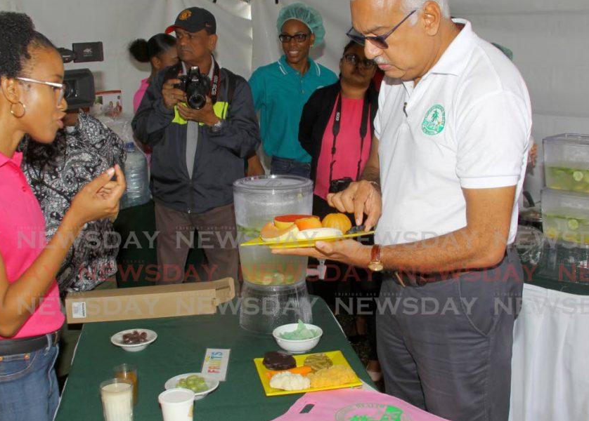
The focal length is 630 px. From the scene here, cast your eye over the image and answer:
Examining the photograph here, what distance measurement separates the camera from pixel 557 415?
272 centimetres

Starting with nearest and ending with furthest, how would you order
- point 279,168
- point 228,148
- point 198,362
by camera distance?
point 198,362 → point 228,148 → point 279,168

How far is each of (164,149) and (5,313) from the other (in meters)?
2.15

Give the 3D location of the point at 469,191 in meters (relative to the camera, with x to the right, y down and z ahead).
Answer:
(0.46, -0.05, 1.67)

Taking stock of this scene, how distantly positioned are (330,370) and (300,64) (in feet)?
9.49

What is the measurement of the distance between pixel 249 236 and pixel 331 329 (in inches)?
21.2

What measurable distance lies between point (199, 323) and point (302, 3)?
2.93 metres

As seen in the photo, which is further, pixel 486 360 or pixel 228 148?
pixel 228 148

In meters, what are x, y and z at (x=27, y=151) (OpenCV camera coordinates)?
(-1.12, -0.25, 2.60)

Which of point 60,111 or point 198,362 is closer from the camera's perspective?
point 60,111

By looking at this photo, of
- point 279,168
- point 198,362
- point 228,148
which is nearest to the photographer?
point 198,362

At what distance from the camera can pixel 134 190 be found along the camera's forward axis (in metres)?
4.41

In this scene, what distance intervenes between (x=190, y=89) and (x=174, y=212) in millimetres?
777

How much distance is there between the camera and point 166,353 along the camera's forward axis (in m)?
2.11

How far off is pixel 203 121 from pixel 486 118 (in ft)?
6.78

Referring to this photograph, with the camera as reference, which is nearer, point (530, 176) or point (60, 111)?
point (60, 111)

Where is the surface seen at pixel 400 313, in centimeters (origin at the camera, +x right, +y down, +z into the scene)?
(34, 33, 200)

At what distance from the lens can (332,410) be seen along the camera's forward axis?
5.53ft

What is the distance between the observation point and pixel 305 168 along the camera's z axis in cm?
432

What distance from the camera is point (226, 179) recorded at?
364 cm

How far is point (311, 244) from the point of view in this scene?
1.82 m

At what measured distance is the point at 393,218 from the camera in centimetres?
196

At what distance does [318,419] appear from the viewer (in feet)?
5.39
